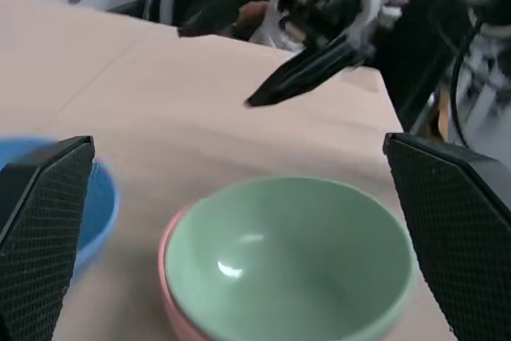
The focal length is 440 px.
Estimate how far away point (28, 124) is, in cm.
43.6
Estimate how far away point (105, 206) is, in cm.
28.4
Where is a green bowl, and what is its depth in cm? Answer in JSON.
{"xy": [292, 269], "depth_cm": 29.4}
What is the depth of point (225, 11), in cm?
28.4
